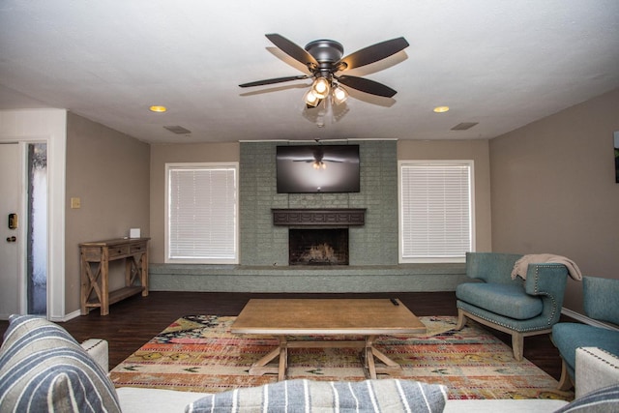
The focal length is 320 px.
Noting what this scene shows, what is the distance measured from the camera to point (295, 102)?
3424 millimetres

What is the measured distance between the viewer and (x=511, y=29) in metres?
2.05

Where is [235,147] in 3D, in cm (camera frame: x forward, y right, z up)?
(537, -126, 100)

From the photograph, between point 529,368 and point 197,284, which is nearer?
point 529,368

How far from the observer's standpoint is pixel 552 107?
363cm

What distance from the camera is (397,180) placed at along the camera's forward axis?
17.0ft

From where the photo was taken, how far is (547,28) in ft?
6.68

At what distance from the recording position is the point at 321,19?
1.94m

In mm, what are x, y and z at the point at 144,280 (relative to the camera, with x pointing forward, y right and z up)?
(4684, -2451, -1107)

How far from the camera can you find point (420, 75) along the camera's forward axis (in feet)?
9.06

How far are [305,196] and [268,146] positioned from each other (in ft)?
3.40

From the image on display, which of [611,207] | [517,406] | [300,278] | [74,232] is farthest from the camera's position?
[300,278]

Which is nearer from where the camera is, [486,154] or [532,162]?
[532,162]

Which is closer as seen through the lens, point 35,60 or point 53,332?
point 53,332

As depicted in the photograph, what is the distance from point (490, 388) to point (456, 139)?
408 cm

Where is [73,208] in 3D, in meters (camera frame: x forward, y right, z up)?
(3.74, -2.81, -0.02)

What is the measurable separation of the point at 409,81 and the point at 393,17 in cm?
105

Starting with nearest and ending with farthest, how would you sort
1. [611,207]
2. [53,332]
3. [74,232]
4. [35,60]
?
1. [53,332]
2. [35,60]
3. [611,207]
4. [74,232]

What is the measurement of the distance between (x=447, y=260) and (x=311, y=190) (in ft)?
8.41

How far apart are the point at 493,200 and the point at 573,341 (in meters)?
3.71

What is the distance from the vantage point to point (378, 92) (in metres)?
2.33

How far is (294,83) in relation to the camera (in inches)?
113

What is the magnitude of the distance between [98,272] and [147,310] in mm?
757
